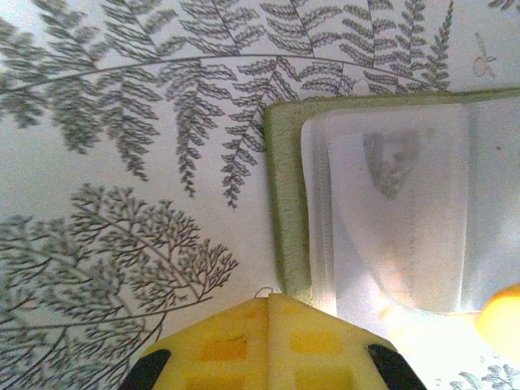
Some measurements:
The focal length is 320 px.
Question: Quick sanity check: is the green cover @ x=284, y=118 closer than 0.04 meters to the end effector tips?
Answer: No.

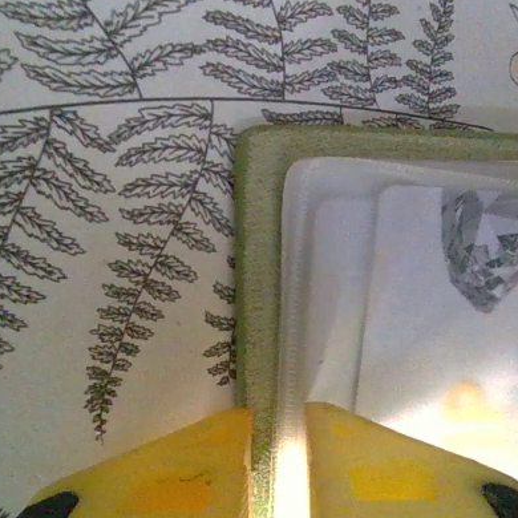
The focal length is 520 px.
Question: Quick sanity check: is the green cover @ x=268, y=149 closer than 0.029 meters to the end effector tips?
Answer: No.

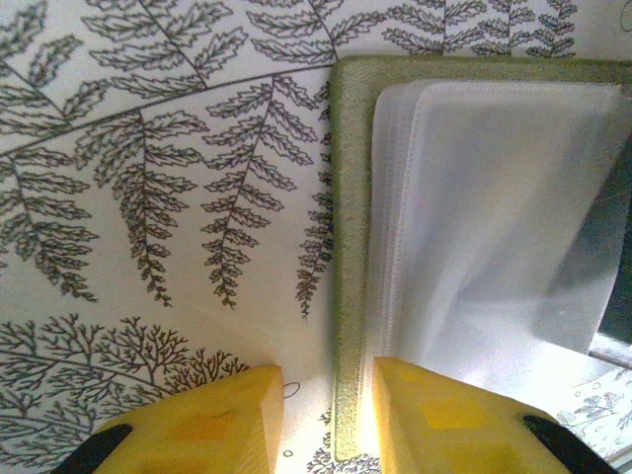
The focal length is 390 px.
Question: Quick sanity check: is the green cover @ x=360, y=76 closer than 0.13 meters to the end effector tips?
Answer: Yes.

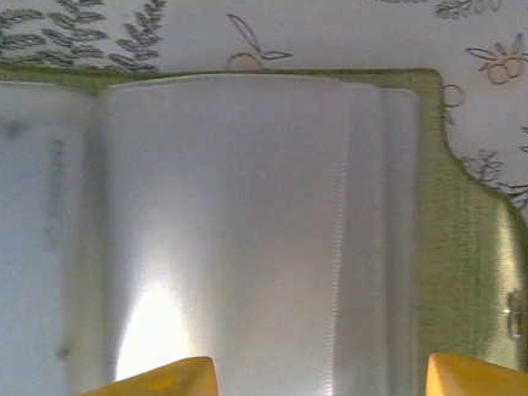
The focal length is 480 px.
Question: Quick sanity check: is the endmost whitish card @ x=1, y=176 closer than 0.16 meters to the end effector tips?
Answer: Yes.

